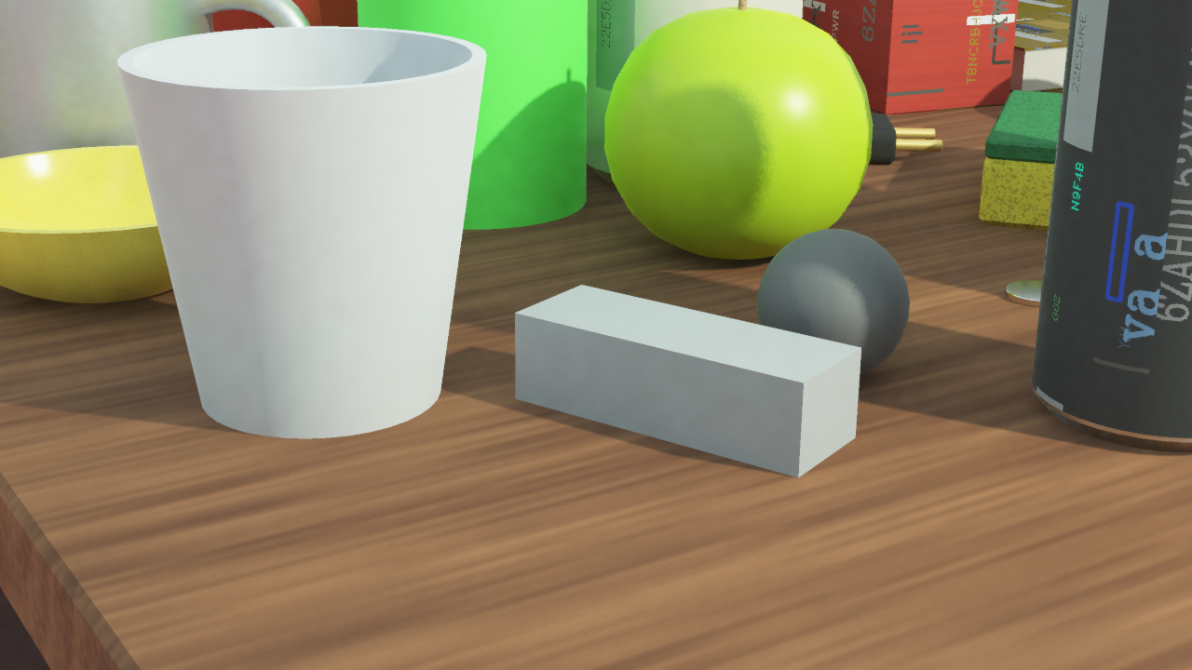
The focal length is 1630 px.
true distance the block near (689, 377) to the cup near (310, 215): 8.5 centimetres
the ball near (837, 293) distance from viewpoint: 36.7 centimetres
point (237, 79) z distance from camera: 38.0 centimetres
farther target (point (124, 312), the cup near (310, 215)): point (124, 312)
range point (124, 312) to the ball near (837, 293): 18.9 centimetres
